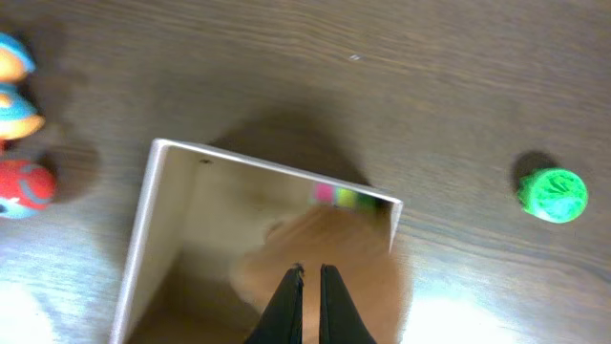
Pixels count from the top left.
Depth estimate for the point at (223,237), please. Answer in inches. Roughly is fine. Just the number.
13
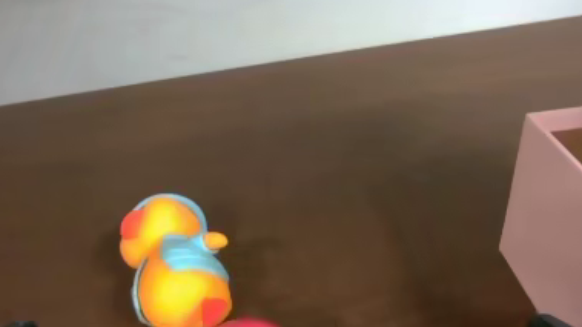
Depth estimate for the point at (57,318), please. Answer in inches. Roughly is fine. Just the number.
12
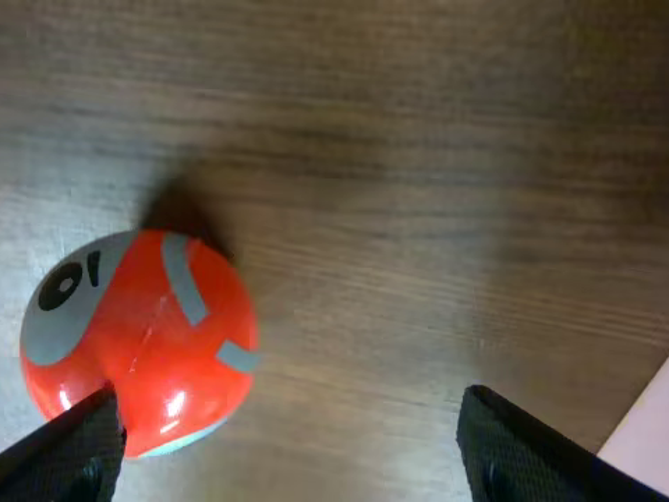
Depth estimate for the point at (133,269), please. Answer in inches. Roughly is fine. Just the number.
4
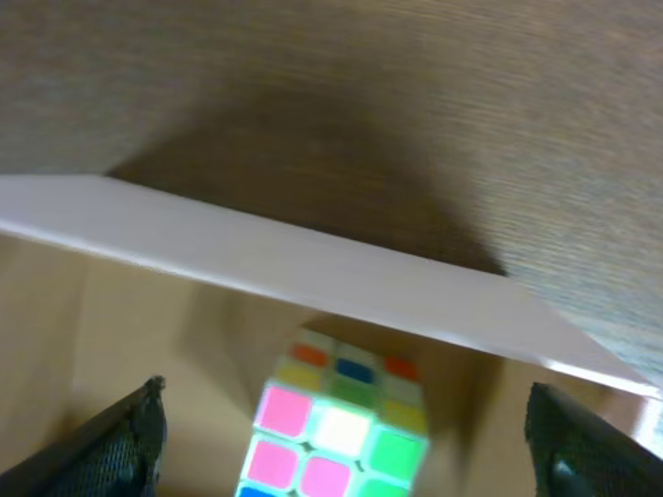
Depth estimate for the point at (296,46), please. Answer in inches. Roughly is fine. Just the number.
7
